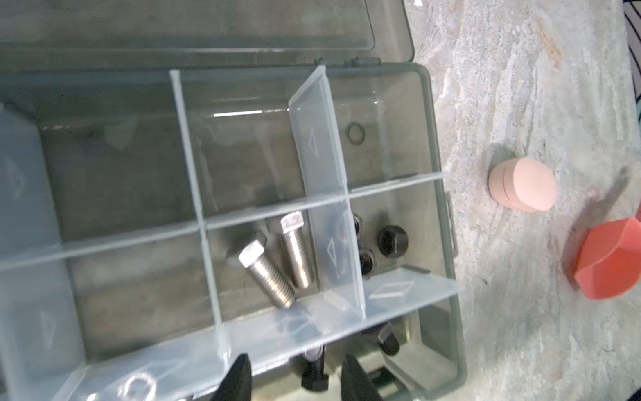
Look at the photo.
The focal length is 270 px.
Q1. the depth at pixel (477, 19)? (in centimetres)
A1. roughly 27.2 centimetres

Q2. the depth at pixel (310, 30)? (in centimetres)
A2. roughly 20.1 centimetres

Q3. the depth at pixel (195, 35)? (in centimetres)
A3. roughly 16.8 centimetres

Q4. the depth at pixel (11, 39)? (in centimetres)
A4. roughly 13.1 centimetres

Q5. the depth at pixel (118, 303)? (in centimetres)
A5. roughly 14.6 centimetres

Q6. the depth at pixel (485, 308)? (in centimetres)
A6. roughly 27.0 centimetres

